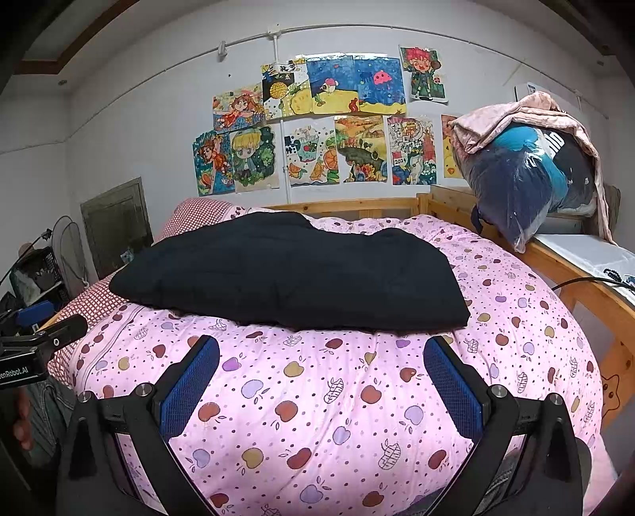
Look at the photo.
Q1. what is the distance from camera to the surface at <303, 124> minus the distance to the surface at <435, 374>
(A) 101.3 centimetres
(B) 208.8 centimetres
A1. (A) 101.3 centimetres

Q2. whats closer to the camera the surface at <300, 283> or the surface at <450, 428>
(A) the surface at <300, 283>
(B) the surface at <450, 428>
A2. (B) the surface at <450, 428>

Q3. what depth is the surface at <489, 376> at
(A) 5.8 centimetres
(B) 19.2 centimetres
(C) 3.2 centimetres
(D) 10.5 centimetres
A3. (B) 19.2 centimetres

Q4. How far back from the lens is the surface at <323, 60>?
(A) 180.1 centimetres
(B) 50.2 centimetres
(C) 26.5 centimetres
(D) 95.1 centimetres
A4. (D) 95.1 centimetres

Q5. How far away from the viewer does the surface at <281, 206> sit?
(A) 226.6 centimetres
(B) 124.0 centimetres
A5. (B) 124.0 centimetres

